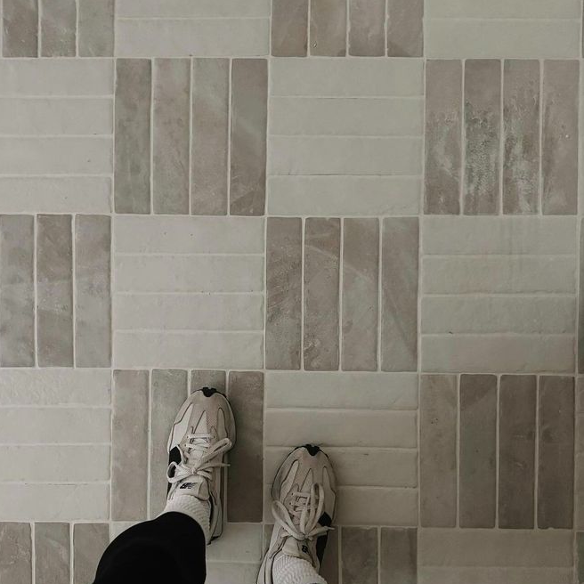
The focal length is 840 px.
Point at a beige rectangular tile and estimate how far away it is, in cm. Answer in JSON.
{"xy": [210, 135], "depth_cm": 129.2}
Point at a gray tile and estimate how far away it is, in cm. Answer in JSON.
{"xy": [247, 137], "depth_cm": 129.0}
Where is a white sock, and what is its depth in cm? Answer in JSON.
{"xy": [291, 579], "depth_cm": 118.4}
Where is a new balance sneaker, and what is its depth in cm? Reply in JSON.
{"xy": [300, 511], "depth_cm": 125.3}
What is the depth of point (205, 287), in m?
1.30
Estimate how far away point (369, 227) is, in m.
1.29
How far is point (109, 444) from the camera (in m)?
1.31
